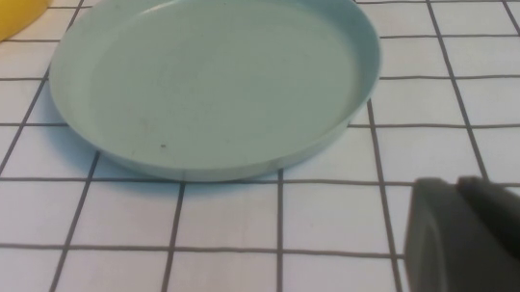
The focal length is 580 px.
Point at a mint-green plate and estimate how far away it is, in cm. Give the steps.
Location: (206, 73)
Opposite edges: (50, 73), (378, 73)
Size in pixels = 378 - 50 = 328 px
Real size ≈ 19.5 cm
Depth = focal length * real size / size in pixels = 580 * 19.5 / 328 = 34.5 cm
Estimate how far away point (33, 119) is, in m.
0.35
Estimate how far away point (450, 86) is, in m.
0.35
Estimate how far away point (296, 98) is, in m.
0.35
